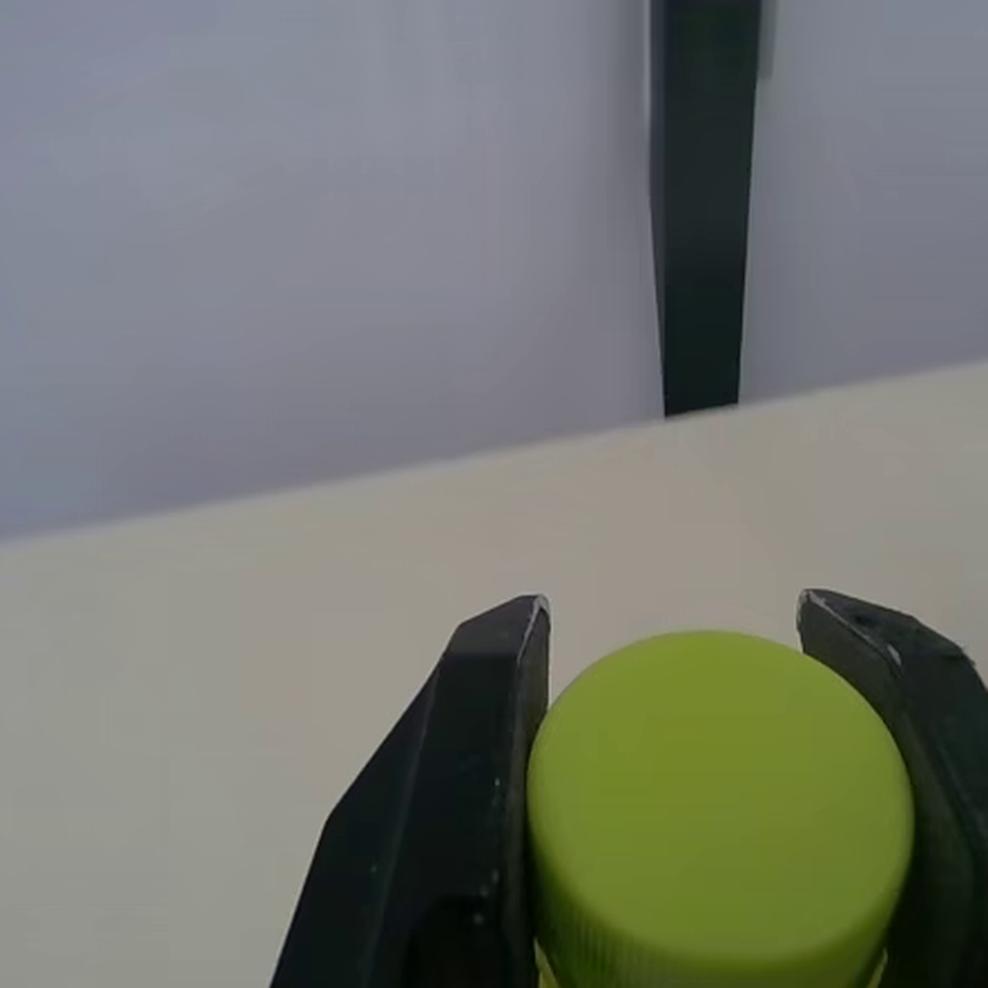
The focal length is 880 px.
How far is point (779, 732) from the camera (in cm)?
7.2
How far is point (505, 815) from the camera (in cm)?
6.1
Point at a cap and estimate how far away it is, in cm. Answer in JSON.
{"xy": [723, 812], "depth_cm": 6.7}
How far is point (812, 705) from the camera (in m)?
0.074
